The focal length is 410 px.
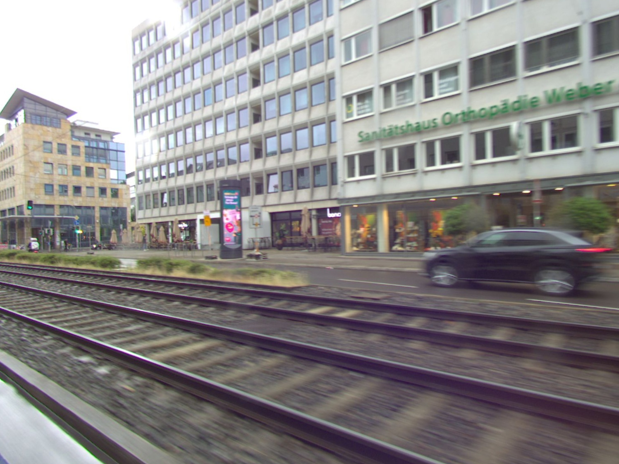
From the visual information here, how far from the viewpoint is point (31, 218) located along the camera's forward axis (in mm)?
61218

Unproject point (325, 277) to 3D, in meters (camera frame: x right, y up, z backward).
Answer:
(0.58, -1.63, -15.29)

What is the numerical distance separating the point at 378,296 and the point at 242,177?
32534mm

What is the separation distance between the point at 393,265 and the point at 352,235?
20.6 ft

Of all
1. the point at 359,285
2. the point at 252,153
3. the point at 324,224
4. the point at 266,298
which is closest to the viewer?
the point at 266,298

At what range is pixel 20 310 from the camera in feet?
30.5

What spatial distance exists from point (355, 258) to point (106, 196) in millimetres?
62954

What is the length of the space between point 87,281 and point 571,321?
15545 mm

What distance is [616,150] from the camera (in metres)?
15.7

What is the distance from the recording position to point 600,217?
1492 cm

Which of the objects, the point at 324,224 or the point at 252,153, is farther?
the point at 252,153

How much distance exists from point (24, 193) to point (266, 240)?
158 ft

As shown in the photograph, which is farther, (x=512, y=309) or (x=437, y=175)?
(x=437, y=175)

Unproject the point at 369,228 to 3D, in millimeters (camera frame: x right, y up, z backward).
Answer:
(3311, 173, -23098)

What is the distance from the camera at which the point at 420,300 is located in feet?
28.8

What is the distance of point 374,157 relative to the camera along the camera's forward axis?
2635 centimetres

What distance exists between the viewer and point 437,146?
66.4 ft

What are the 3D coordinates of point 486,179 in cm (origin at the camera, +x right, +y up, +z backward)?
(793, 228, -1874)

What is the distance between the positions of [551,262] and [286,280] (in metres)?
6.35

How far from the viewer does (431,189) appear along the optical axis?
66.8 ft

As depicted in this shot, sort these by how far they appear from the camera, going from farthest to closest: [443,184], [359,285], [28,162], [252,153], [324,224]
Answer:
1. [28,162]
2. [252,153]
3. [324,224]
4. [443,184]
5. [359,285]

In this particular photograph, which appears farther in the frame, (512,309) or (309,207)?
(309,207)

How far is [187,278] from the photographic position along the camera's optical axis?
13621 mm
